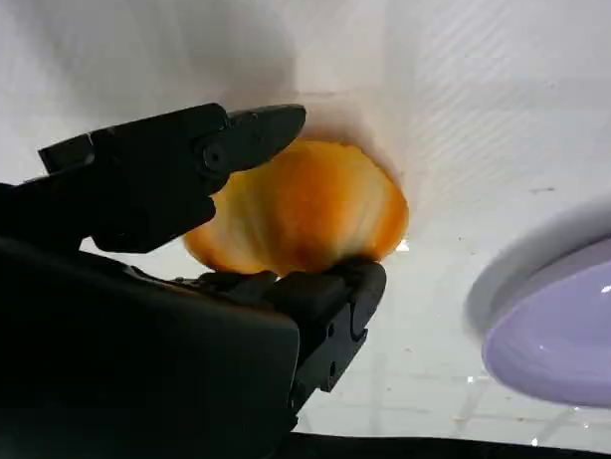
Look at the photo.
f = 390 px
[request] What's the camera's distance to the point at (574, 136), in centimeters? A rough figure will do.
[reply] Roughly 15 centimeters.
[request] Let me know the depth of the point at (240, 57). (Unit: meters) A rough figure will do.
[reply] Roughly 0.15 meters.
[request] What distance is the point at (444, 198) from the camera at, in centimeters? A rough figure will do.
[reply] Roughly 18 centimeters.
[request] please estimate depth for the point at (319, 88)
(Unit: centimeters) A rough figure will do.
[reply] Roughly 15 centimeters.
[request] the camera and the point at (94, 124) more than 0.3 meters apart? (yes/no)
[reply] No.
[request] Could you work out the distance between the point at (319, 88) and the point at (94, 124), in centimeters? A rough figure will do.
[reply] Roughly 10 centimeters.
